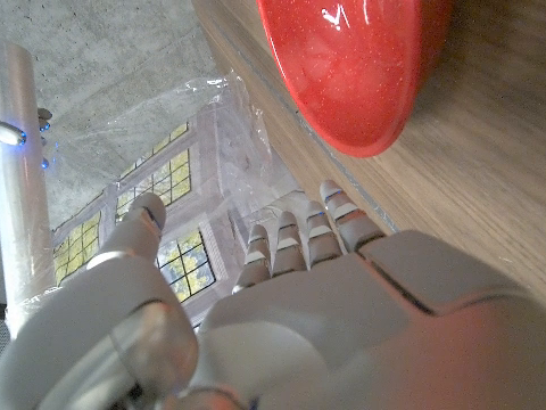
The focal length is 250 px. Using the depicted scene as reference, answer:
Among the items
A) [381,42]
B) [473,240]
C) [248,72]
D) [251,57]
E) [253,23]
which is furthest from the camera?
[248,72]

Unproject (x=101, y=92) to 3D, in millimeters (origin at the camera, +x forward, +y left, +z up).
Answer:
(808, 580, 347)

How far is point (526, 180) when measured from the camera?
157 mm

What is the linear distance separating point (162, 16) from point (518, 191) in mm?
935

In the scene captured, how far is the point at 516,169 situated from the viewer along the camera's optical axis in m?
0.158

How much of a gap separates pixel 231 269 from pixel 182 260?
0.142 m

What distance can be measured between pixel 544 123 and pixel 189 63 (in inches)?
38.36

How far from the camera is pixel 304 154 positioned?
1.654 ft

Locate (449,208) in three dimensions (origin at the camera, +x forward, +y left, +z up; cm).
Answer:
(22.2, -14.2, -0.3)

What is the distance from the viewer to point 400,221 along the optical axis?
30.5 cm

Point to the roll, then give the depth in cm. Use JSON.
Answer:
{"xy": [16, 181], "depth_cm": 25.4}

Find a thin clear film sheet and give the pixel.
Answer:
(174, 148)

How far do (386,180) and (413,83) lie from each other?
18.5 centimetres

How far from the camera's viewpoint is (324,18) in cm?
21.0

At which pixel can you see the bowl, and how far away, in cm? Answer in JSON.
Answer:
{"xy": [356, 68], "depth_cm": 20.8}

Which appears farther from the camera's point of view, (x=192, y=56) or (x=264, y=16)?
(x=192, y=56)

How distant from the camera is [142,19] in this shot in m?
0.743

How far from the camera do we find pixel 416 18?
0.319 feet

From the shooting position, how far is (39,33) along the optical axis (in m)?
0.637

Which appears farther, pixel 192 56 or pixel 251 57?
pixel 192 56
